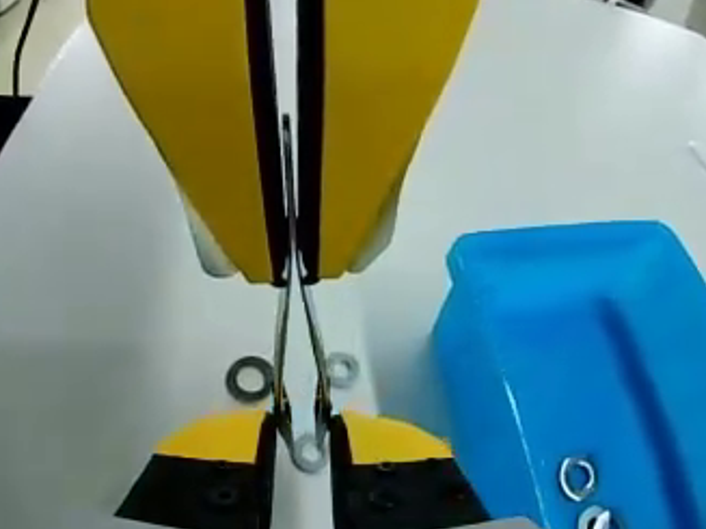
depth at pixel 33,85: 153.3 cm
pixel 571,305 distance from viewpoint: 20.4 cm
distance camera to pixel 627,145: 32.1 cm
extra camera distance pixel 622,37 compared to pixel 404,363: 34.4 cm
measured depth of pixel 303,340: 18.4 cm
